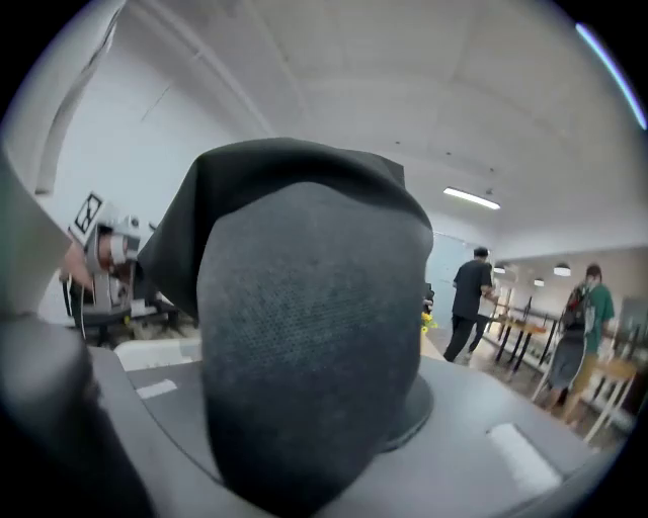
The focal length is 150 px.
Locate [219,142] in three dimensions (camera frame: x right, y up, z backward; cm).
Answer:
(-149.7, 170.6, -159.7)

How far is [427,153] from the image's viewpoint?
2.387 meters

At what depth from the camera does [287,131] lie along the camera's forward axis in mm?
2697

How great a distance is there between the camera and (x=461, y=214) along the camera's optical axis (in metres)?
3.002

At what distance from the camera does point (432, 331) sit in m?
3.085

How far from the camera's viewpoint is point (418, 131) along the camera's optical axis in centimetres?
196.8

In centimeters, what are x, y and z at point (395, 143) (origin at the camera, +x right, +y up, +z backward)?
(143.7, 238.1, -245.9)

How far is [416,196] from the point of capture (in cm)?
334.6

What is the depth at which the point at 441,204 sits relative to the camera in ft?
10.374

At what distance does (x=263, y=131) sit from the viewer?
1.753 m

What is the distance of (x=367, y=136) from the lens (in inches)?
98.14

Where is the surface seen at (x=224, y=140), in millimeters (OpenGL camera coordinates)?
(-1467, 1787, -1659)
